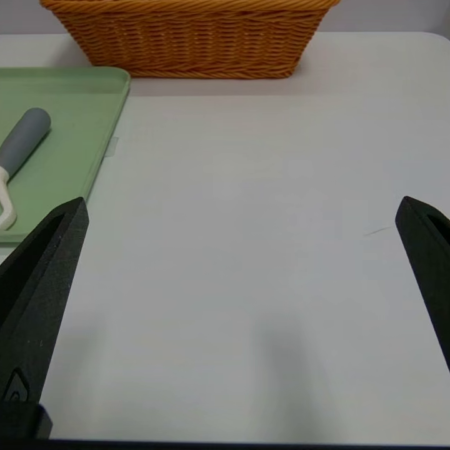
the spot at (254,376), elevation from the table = 0.0 cm
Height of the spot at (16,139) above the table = 1.9 cm
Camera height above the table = 18.5 cm
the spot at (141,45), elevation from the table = 3.9 cm
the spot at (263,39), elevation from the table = 4.8 cm
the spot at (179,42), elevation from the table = 4.4 cm
